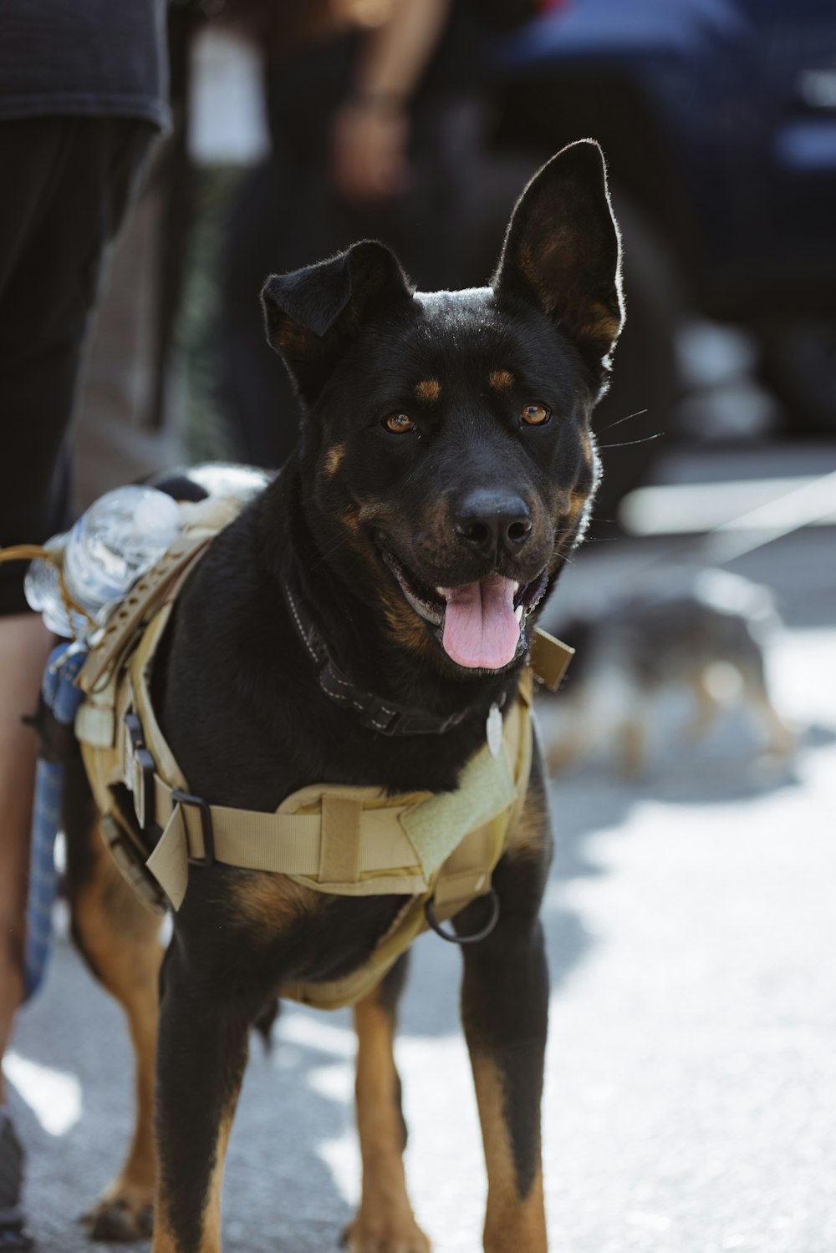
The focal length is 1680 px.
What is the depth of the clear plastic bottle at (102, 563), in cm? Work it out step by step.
Opposite edges: (168, 494), (46, 628)
Actual size ≈ 30.7 cm
Apparent size = √((168 - 46)² + (628 - 494)²) = 181 px
Depth = focal length · actual size / apparent size = 1680 · 30.7 / 181 = 285.0 cm
